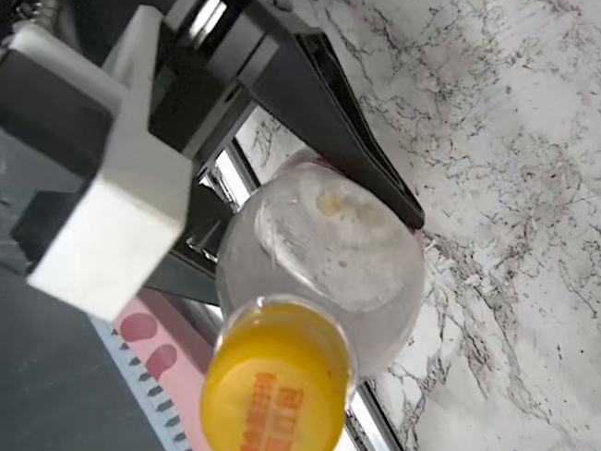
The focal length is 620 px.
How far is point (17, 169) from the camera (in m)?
0.114
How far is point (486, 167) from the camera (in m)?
0.355
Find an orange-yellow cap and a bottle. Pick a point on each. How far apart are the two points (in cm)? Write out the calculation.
Orange-yellow cap: at (281, 364), depth ≈ 11.4 cm
Bottle: at (318, 260), depth ≈ 17.4 cm
Offset in the image plane ≈ 1.7 cm
Depth offset = 17.4 - 11.4 = 6.0 cm
Total distance = √(offset in the image plane² + depth offset²) = √(1.7² + 6.0²) = 6.2 cm
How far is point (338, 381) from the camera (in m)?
0.119
